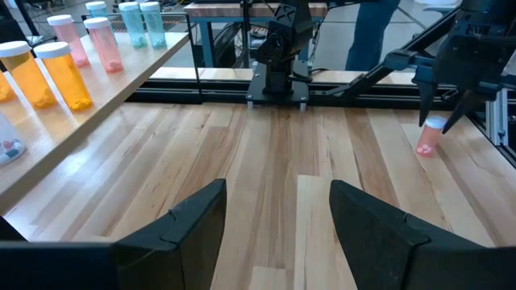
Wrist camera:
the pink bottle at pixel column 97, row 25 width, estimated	2.5 cm
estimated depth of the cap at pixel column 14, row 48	23.9 cm
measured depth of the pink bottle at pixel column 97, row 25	31.1 cm
